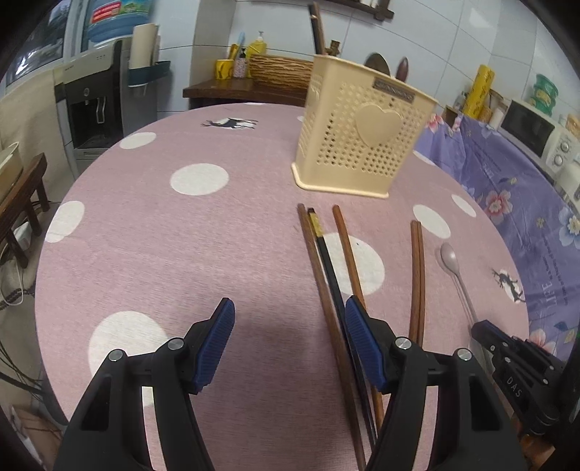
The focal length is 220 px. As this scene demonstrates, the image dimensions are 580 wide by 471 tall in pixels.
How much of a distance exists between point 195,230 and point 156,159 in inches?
6.34

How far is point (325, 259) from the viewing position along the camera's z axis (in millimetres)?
187

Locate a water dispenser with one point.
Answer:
(98,105)

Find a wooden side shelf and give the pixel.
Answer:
(247, 91)

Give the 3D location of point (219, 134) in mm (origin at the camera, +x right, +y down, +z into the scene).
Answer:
(-119, -182, 330)

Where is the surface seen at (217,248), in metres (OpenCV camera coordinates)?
(-0.061, 0.004, 0.179)

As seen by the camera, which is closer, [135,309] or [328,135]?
[135,309]

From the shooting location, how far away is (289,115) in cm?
46.1

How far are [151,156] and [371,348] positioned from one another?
339 millimetres

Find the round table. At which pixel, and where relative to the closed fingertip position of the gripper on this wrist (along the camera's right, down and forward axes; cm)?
(181, 236), offset (-9.6, -4.1, 4.9)

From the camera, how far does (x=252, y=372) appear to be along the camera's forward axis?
0.396ft

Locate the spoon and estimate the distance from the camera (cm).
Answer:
[451,259], 22.7 cm

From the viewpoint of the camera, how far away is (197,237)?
0.182 m

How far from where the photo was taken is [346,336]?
14.7 cm

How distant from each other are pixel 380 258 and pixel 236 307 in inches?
5.60

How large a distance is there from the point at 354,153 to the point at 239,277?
7.09 inches

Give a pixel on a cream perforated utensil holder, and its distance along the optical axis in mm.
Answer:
(359, 141), 216 mm

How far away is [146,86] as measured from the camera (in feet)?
1.652

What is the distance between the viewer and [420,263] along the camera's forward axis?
0.207 m

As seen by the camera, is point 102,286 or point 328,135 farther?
point 328,135

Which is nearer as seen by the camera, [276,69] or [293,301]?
[293,301]

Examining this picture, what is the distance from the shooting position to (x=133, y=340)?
0.368 ft
